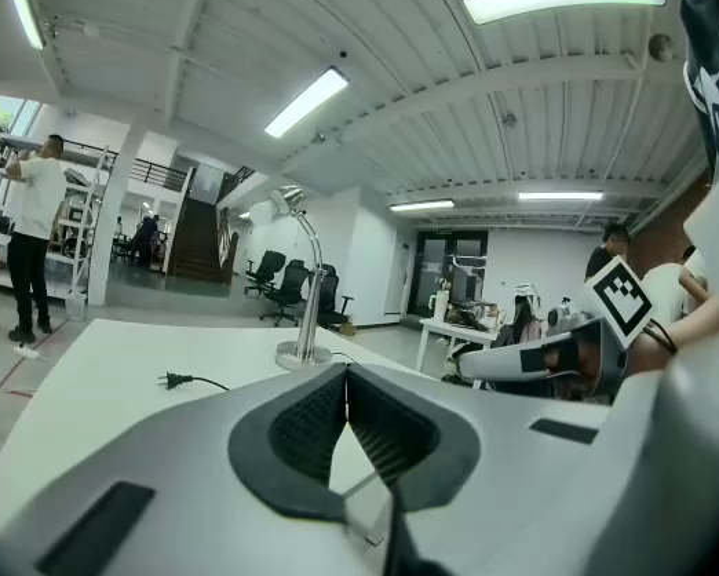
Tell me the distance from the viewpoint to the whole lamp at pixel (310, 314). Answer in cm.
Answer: Estimated at 52.1 centimetres.
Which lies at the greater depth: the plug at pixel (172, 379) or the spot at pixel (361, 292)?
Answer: The farther one is the spot at pixel (361, 292).
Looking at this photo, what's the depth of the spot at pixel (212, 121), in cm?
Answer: Maybe 204.0 centimetres.
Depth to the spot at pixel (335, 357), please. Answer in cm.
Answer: About 61.7 centimetres from the camera.
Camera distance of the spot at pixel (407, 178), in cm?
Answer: 338.7 centimetres or so.
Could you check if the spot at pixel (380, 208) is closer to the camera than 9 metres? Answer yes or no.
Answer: yes
